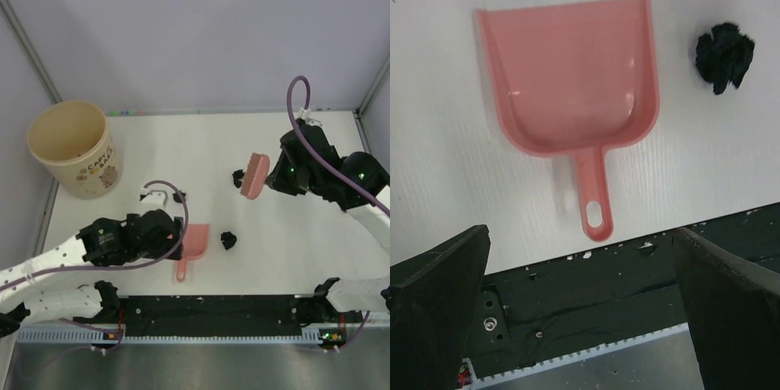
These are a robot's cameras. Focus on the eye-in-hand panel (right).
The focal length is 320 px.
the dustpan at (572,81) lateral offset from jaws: left 0.6 cm
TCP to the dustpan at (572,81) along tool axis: 18.0 cm
